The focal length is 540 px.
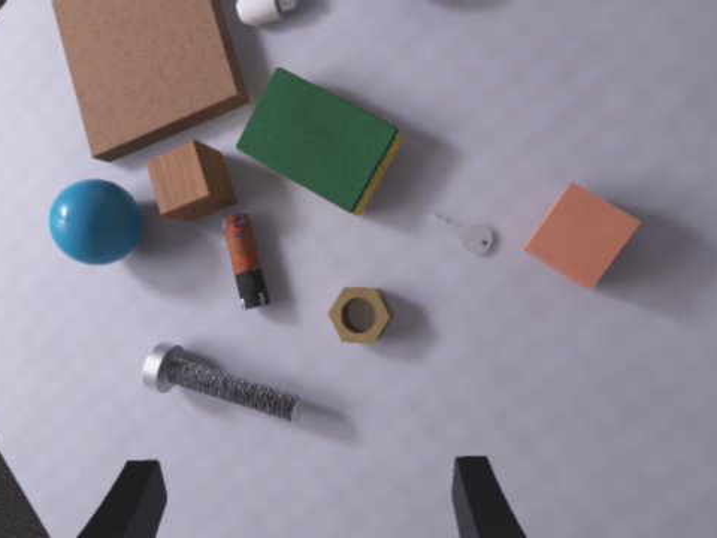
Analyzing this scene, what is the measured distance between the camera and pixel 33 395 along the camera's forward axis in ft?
1.51

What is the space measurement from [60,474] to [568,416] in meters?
0.41

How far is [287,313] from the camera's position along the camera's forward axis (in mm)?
409

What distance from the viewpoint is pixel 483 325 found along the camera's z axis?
1.234 feet

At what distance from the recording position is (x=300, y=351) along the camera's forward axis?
0.41m

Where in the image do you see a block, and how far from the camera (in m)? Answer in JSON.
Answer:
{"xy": [581, 235], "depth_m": 0.331}

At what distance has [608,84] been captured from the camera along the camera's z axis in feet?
1.18

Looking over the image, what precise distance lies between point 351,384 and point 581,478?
16.5 centimetres

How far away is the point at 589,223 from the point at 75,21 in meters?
0.42

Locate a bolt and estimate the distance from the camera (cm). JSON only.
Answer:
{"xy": [209, 381], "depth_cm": 39.4}

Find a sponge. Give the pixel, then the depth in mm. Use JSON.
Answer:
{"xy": [320, 141], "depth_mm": 375}

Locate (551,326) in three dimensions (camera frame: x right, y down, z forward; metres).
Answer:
(0.129, 0.039, 0.366)

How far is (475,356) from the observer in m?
0.38

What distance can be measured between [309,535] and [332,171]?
10.61 inches

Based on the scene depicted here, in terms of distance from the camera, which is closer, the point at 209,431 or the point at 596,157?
the point at 596,157

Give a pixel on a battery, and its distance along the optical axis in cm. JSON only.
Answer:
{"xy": [245, 260], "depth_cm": 39.6}

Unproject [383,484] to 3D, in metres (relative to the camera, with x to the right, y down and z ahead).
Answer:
(0.018, 0.156, 0.391)

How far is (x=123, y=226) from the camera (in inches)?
15.46

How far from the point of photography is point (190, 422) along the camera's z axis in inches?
16.80

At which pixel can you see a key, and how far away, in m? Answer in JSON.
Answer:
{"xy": [466, 235], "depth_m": 0.376}

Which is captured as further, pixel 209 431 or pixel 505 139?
pixel 209 431

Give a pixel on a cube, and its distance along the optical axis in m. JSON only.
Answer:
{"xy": [190, 181], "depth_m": 0.381}
